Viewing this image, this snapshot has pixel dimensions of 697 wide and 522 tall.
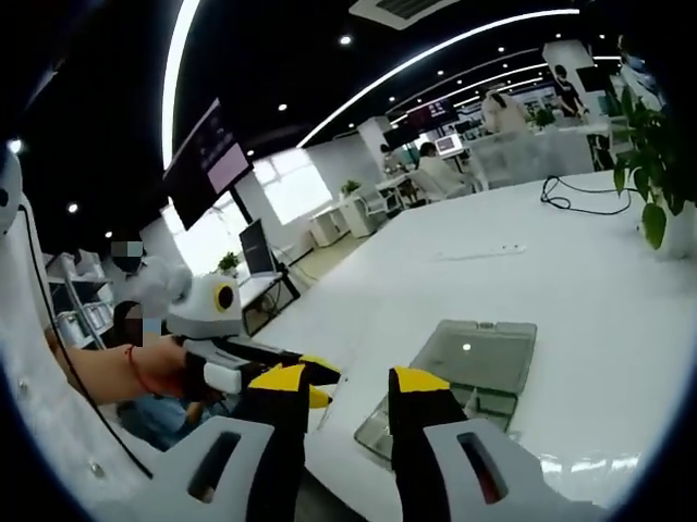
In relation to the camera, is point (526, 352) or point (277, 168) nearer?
point (526, 352)

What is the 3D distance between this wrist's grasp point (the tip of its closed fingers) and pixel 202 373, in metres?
0.14

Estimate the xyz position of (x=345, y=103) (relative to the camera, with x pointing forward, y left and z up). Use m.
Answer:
(3.952, 0.081, 3.393)

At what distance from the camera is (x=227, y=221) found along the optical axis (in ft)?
14.25

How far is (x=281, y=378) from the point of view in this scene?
8.6cm

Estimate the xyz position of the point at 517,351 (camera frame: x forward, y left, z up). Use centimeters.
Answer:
(22.4, -21.8, -11.1)

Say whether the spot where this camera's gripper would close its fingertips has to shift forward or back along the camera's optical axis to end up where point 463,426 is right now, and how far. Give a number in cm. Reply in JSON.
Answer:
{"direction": "back", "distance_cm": 7.1}

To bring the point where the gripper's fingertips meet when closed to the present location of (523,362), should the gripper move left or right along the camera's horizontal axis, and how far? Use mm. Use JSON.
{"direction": "right", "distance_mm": 208}

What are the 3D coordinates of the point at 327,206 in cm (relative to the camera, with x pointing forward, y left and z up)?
(570.2, 57.0, 152.4)

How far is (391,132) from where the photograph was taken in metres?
3.33

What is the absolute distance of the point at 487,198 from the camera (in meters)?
0.83

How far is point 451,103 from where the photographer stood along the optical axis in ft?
6.45

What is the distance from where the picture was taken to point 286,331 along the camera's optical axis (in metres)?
0.67

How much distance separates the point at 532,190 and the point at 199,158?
1.37 meters

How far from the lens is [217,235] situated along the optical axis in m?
4.26

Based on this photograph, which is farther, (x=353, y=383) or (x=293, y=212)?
(x=293, y=212)

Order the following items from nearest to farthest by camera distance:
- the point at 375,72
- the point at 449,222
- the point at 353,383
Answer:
the point at 353,383, the point at 449,222, the point at 375,72

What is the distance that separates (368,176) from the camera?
6152mm

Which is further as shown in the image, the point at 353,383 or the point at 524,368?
the point at 353,383

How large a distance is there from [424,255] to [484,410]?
524 mm

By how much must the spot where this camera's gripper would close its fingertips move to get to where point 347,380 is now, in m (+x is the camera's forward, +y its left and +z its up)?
(0.251, 0.007, -0.143)

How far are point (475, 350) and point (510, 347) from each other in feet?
0.17

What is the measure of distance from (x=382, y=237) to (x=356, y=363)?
0.73 m

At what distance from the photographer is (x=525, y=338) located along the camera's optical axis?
9.11 inches

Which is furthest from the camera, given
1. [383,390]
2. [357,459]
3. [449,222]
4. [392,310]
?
[449,222]

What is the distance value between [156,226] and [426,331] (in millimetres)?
5376

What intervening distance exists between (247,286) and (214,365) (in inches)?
36.92
